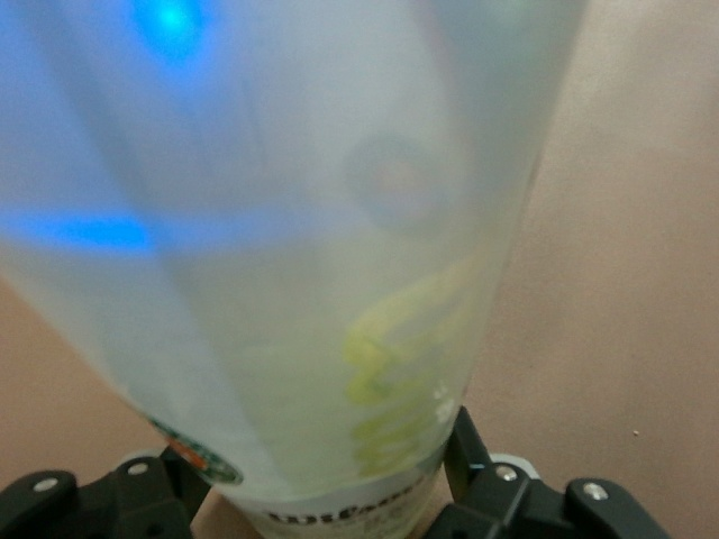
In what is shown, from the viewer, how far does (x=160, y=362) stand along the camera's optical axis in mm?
84

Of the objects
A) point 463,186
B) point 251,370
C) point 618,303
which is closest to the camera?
point 251,370

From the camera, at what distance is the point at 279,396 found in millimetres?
95

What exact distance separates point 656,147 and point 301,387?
368 millimetres

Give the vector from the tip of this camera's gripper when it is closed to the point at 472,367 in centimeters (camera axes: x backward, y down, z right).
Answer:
(-3.9, -1.9, 6.1)

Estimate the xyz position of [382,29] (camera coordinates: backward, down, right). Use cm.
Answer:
(-11.5, -6.5, 0.5)

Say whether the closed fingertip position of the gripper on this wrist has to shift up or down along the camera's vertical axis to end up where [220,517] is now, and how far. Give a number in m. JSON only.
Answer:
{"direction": "down", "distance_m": 0.031}

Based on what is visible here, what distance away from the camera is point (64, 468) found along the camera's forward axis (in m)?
0.173

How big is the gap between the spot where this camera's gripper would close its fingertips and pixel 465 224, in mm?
95

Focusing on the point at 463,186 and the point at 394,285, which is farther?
the point at 463,186

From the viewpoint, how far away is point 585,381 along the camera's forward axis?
8.20 inches

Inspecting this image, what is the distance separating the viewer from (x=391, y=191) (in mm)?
120

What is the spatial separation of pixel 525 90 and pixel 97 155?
228 mm

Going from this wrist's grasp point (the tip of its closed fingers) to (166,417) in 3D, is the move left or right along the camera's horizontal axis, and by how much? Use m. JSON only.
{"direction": "left", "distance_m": 0.029}

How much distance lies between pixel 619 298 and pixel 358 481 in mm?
200

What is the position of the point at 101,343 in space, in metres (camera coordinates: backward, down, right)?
(-0.089, 0.014, -0.054)

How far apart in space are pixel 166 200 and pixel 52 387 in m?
0.153

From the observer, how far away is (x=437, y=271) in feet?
0.447

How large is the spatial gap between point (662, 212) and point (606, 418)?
16.9 centimetres

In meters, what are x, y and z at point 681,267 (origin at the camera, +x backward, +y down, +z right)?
(-0.259, -0.004, 0.191)

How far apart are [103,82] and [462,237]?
0.117m

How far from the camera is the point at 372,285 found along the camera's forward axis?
0.108 m

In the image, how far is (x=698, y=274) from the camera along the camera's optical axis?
25.6 cm

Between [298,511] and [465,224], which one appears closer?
[298,511]

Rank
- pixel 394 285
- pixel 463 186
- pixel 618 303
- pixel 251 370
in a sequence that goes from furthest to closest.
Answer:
pixel 618 303 → pixel 463 186 → pixel 394 285 → pixel 251 370

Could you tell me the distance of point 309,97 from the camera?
10.3 centimetres
